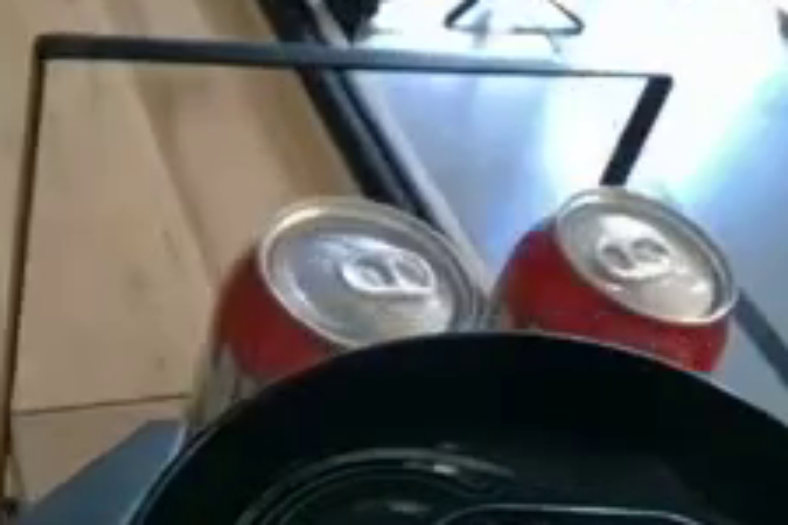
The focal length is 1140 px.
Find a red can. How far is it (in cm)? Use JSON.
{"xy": [621, 274], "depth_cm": 30.4}
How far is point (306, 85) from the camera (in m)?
0.639
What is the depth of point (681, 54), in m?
2.974
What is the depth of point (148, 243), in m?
0.508
